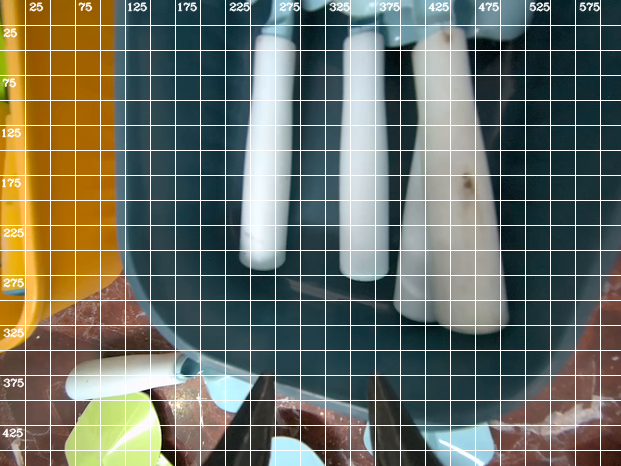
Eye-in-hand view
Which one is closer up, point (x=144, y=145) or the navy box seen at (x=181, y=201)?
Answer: Point (x=144, y=145)
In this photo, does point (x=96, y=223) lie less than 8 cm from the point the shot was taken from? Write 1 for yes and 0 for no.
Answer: 0
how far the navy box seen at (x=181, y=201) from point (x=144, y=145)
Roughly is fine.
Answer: Approximately 3 cm
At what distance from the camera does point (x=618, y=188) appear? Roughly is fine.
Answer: Approximately 7 cm
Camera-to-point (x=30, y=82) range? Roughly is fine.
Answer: Approximately 11 cm
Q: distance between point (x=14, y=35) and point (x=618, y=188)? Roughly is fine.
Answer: Approximately 21 cm
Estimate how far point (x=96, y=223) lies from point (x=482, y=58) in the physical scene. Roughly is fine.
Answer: Approximately 22 cm
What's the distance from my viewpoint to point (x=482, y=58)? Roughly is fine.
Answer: Approximately 12 cm
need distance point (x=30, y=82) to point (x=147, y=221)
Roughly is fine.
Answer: Approximately 7 cm
